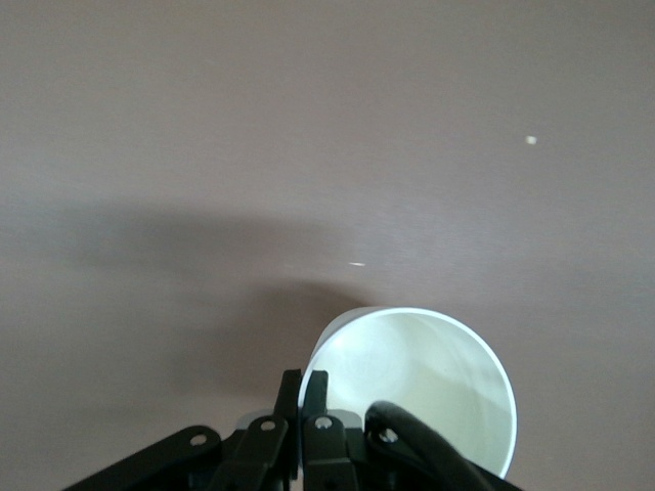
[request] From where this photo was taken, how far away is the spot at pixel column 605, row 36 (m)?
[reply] The camera is 0.233 metres from the spot at pixel column 605, row 36.
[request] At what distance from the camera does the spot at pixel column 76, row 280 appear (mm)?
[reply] Looks like 217 millimetres.
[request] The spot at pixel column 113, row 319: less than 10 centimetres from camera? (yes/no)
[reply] no
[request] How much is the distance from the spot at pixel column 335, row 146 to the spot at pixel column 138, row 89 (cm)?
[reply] About 11.4 centimetres, straight-line.
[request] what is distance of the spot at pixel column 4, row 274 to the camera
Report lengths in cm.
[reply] Depth: 21.5 centimetres.
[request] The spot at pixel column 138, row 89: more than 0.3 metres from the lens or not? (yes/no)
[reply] no
